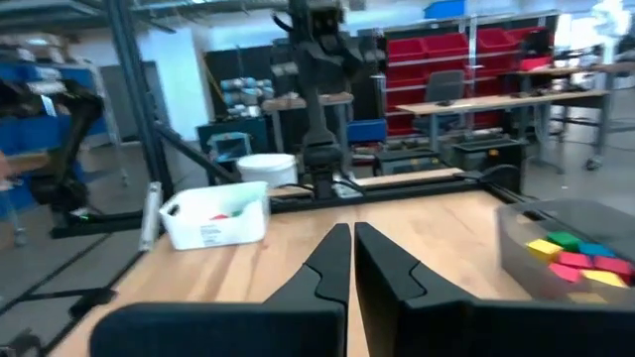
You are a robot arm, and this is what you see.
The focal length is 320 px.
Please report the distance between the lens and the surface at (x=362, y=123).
It's 3.55 m away.
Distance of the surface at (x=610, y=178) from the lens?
Estimated at 2.88 m.
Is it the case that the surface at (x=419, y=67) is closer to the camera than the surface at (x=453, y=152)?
No.
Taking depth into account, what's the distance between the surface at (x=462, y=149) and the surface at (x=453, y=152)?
It comes to 0.16 m.
